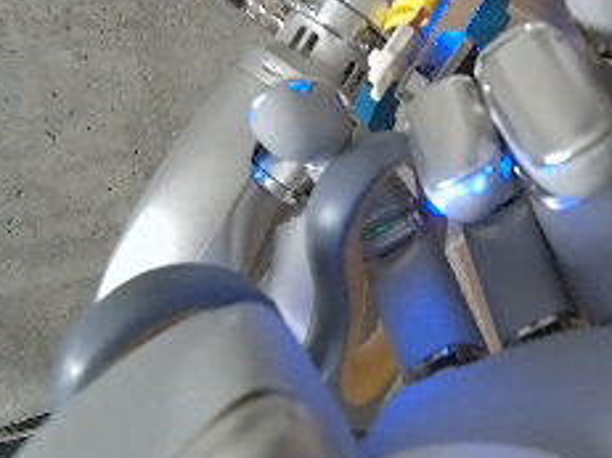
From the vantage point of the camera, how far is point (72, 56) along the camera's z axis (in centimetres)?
85.5

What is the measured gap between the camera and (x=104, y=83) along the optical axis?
876 mm

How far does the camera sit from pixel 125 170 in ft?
3.08

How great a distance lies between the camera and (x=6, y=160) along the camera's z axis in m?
0.91

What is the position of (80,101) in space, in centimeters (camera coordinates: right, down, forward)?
(-29.5, -16.4, 88.3)

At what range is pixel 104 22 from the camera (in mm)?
837

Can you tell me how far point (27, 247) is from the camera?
3.193ft

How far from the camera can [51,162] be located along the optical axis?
0.92m

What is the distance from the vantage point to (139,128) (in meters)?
0.91

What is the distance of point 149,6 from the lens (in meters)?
0.83
